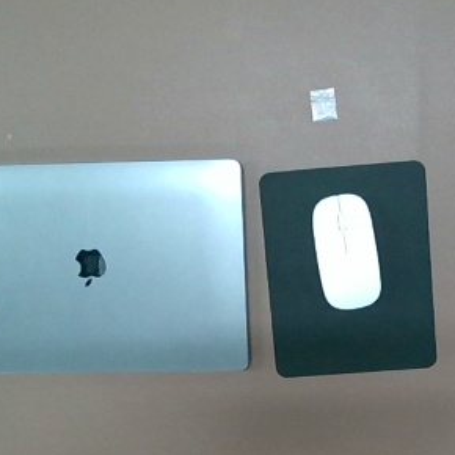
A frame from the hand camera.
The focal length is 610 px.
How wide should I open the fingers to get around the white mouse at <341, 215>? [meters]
0.057m
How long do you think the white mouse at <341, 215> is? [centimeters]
11.4cm
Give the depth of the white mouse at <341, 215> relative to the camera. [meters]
0.599m
